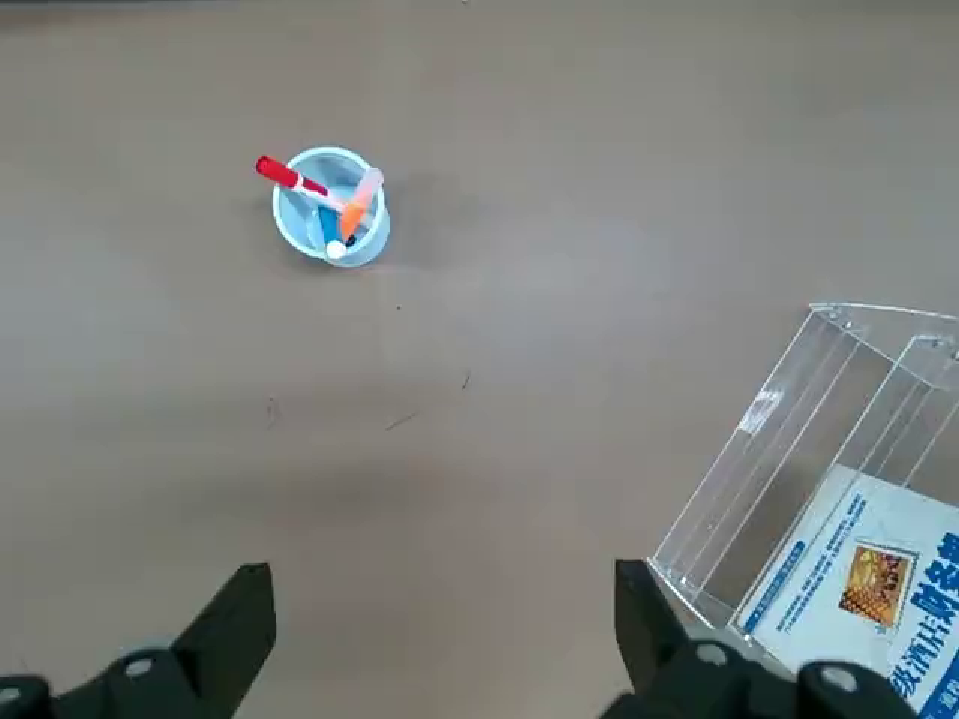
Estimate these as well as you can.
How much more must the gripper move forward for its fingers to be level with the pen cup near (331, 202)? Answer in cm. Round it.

36

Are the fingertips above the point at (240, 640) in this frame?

yes

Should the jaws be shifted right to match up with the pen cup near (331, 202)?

no

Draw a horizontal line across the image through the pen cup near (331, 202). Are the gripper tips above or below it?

below

